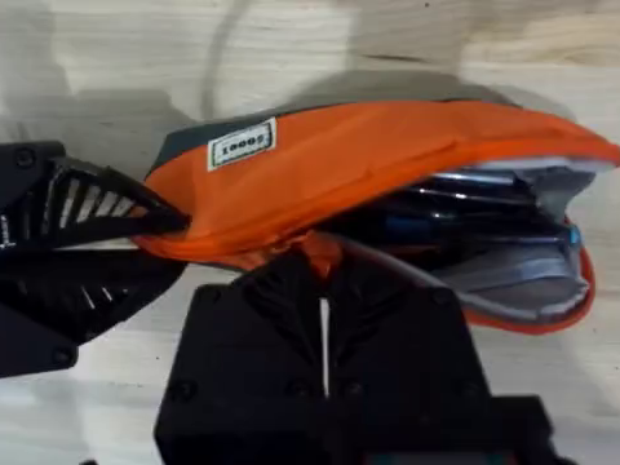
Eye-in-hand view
distance camera the spot at (543, 218)
(a) 13 centimetres (b) 24 centimetres
(b)
Need the farther of the spot at (540, 239) and the spot at (439, 320) from the camera.
(a) the spot at (439, 320) (b) the spot at (540, 239)
(b)
Distance of the spot at (34, 103) from the lens?
(a) 27 centimetres (b) 8 centimetres (c) 15 centimetres
(a)
